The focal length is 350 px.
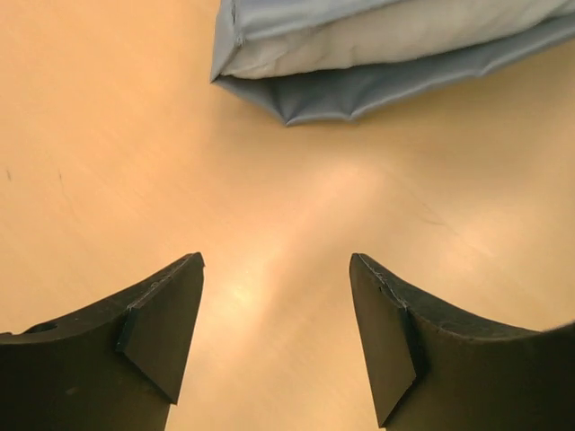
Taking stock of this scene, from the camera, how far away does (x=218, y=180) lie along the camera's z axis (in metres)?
0.325

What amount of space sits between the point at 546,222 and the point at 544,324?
9.0cm

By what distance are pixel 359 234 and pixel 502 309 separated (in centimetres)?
14.0

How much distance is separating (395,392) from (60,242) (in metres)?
0.325

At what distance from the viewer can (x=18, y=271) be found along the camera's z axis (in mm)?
318

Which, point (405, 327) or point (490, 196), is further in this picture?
point (490, 196)

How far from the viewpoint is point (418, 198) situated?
31.6 centimetres

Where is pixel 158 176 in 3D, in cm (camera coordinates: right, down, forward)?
(-12.2, -4.1, 32.6)

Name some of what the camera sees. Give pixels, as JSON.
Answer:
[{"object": "pillow", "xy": [404, 36]}]

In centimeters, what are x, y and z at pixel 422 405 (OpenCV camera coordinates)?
(3.3, 4.6, 8.6)

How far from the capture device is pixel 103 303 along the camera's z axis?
94 millimetres

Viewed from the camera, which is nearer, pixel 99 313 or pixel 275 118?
pixel 99 313

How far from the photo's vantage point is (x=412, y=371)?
0.090 meters

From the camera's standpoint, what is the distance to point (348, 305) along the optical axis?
0.308 meters

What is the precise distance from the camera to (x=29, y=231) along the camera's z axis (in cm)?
32.2

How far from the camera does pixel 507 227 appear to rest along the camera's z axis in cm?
31.1

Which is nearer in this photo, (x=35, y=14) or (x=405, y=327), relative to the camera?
(x=405, y=327)

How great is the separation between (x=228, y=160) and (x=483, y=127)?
0.238 m
